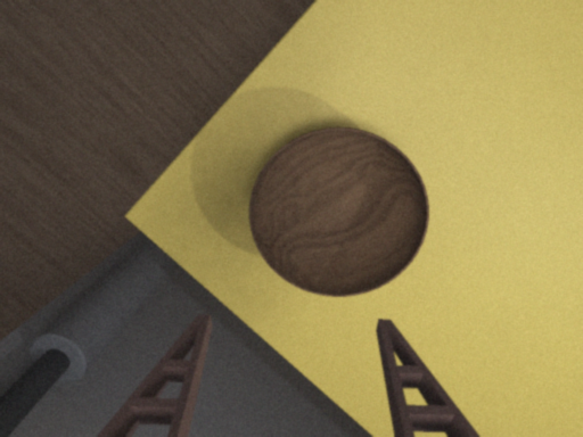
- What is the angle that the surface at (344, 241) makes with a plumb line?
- 64 degrees
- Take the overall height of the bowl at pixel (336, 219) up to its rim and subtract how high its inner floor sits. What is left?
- 6.6 cm
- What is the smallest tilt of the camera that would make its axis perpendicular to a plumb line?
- 69 degrees
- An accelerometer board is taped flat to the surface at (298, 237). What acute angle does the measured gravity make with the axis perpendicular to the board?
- 33 degrees
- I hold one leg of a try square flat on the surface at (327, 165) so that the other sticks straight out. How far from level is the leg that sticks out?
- 66 degrees
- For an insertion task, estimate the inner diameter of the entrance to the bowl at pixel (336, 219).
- 18.6 cm
